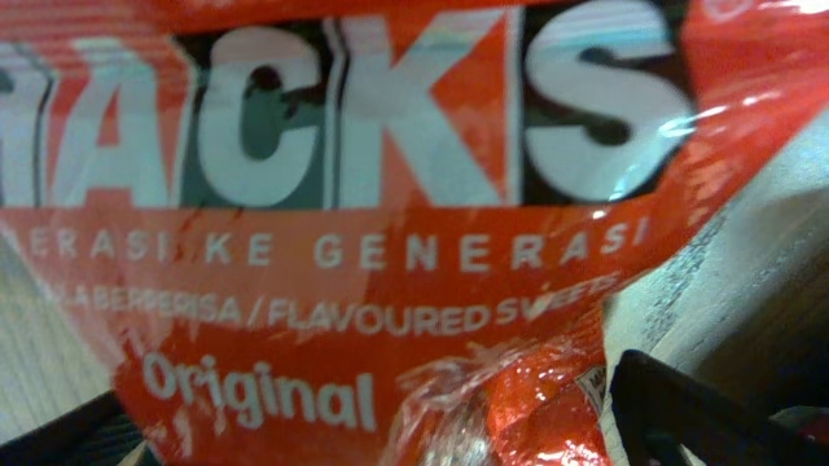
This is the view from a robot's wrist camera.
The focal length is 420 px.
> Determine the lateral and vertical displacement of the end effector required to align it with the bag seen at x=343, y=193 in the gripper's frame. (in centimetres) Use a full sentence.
To line the gripper up with the bag, it should move 0.6cm left and 5.7cm up.
